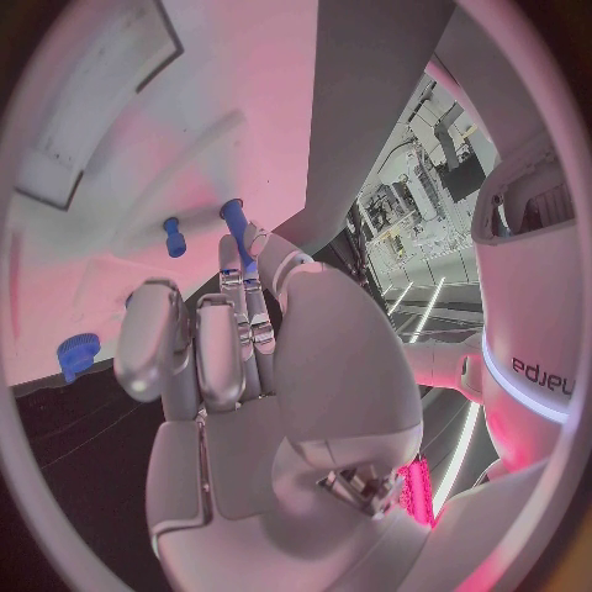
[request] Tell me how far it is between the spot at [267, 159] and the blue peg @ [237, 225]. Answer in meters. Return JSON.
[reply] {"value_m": 0.047}
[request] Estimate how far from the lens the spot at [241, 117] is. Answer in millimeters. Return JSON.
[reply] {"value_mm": 71}
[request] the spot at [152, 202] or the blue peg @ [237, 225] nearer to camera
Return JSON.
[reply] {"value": "spot at [152, 202]"}
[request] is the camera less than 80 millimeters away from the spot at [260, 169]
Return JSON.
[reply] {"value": false}
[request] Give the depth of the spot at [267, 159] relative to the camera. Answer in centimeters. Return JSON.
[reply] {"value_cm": 11.2}
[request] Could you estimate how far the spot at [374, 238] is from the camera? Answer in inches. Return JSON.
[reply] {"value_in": 118.1}
